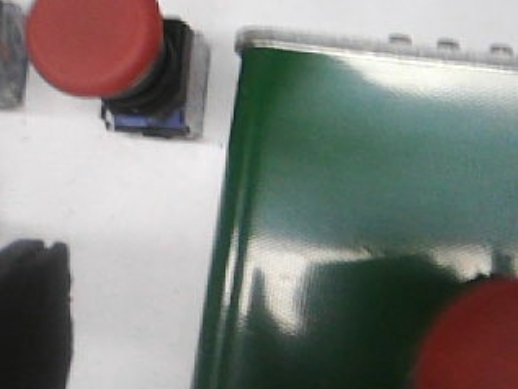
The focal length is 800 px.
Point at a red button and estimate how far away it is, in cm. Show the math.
Pixel: (95, 20)
Edges: (26, 31), (162, 31)
Apparent size = 162 − 26 = 136 px
True size ≈ 3.8 cm
Distance = focal length × true size ÷ apparent size = 800 × 3.8 ÷ 136 = 22.4 cm
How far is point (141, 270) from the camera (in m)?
0.28
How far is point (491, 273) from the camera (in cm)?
20.4
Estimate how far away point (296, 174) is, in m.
0.21
